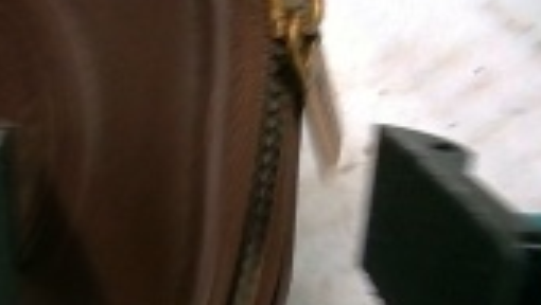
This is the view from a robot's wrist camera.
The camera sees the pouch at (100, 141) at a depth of 11.5 cm.
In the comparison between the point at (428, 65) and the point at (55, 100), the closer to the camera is the point at (55, 100).
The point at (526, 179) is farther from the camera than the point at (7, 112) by 4.9 cm.
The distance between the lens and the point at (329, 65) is 19.0 cm.
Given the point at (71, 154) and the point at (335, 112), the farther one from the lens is the point at (335, 112).
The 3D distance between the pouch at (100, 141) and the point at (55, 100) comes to 1.1 cm.
